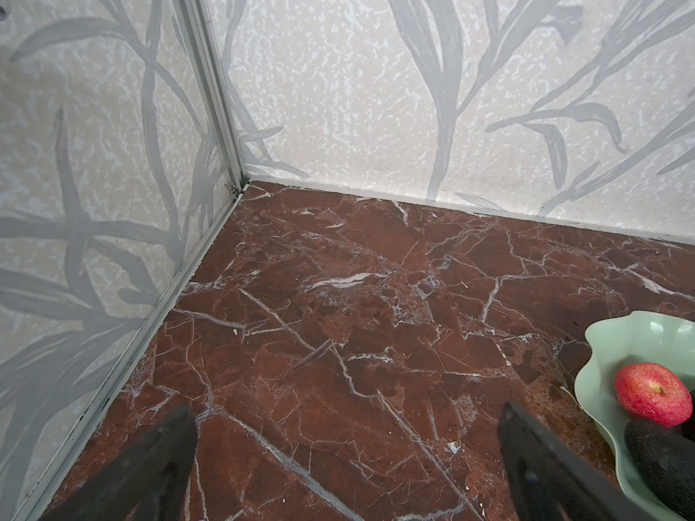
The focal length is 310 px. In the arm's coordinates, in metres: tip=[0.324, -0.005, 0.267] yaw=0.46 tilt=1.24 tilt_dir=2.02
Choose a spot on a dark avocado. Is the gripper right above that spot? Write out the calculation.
Dark avocado: at (691, 480)
Where the gripper would land: (334, 518)
Gap right in the picture ≈ 0.304 m
Gap up in the picture ≈ 0.018 m
Picture right, in the arm's axes = (cos(yaw), sin(yaw)) = (cos(0.46), sin(0.46)) = (0.896, 0.444)
Picture up, in the arm's axes = (-sin(yaw), cos(yaw)) = (-0.444, 0.896)
Move = gap right × picture right + gap up × picture up = 0.304 × (0.896, 0.444) + 0.018 × (-0.444, 0.896) = (0.264, 0.151) m
Target = tip + move = (0.324, -0.005) + (0.264, 0.151) = (0.588, 0.146) m
Distance to move = √(0.264² + 0.151²) = 0.304 m
Lined up (within 0.02 m)? 0.304 ≥ 0.02, so no
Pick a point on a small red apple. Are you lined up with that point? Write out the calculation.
Small red apple: at (654, 396)
Where the gripper would land: (334, 518)
Gap right in the picture ≈ 0.316 m
Gap up in the picture ≈ 0.081 m
Picture right, in the arm's axes = (cos(yaw), sin(yaw)) = (cos(0.46), sin(0.46)) = (0.896, 0.444)
Picture up, in the arm's axes = (-sin(yaw), cos(yaw)) = (-0.444, 0.896)
Move = gap right × picture right + gap up × picture up = 0.316 × (0.896, 0.444) + 0.081 × (-0.444, 0.896) = (0.247, 0.213) m
Target = tip + move = (0.324, -0.005) + (0.247, 0.213) = (0.571, 0.208) m
Distance to move = √(0.247² + 0.213²) = 0.326 m
Lined up (within 0.02 m)? 0.326 ≥ 0.02, so no
